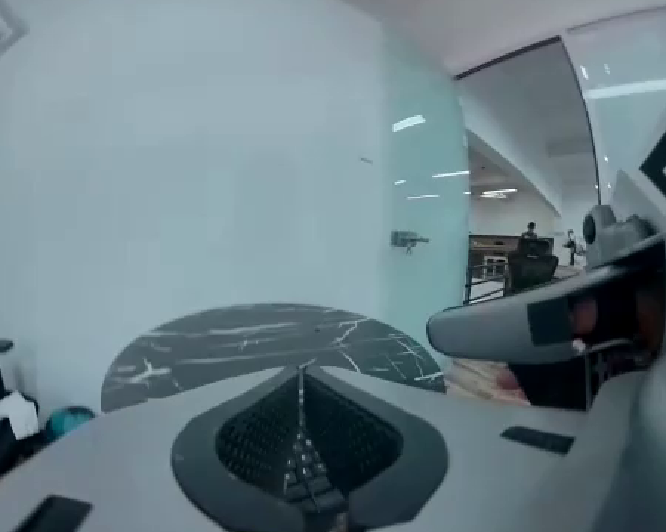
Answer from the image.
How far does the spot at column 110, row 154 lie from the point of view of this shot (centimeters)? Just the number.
52
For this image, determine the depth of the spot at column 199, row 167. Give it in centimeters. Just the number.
70
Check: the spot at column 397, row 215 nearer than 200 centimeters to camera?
Yep.
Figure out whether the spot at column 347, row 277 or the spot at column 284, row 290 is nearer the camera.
spot at column 284, row 290
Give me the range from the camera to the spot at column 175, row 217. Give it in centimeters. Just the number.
69
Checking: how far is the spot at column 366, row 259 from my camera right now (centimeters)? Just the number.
113
